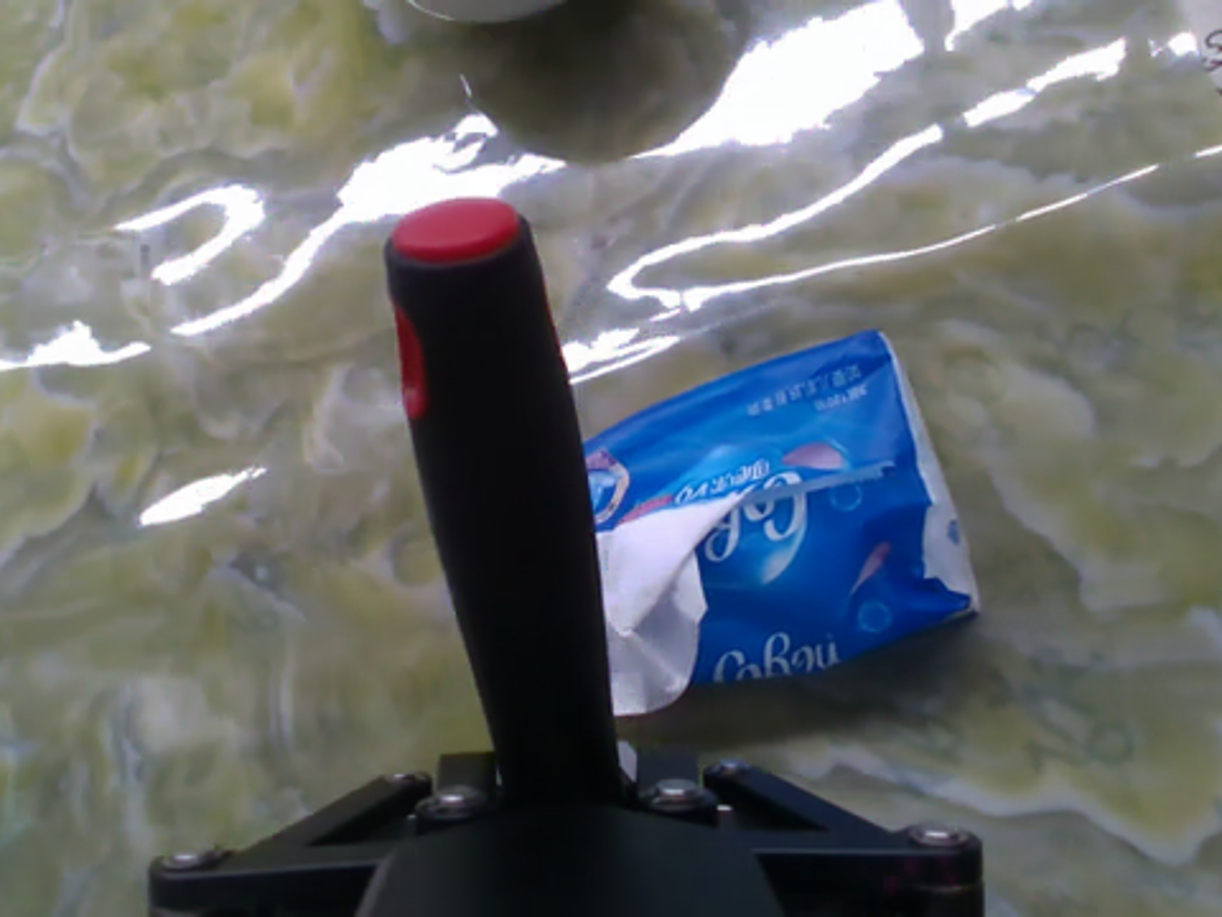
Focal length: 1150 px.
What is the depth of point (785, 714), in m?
0.405
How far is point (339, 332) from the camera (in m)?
0.531
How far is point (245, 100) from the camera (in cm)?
59.6
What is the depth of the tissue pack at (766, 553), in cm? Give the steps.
Physical size: about 10.6 cm
Endpoints: (711, 384), (806, 672)
Apparent size = sqrt((806 - 711)^2 + (672 - 384)^2) = 303 px
Depth = focal length * physical size / apparent size = 1150 * 10.6 / 303 = 40.2 cm
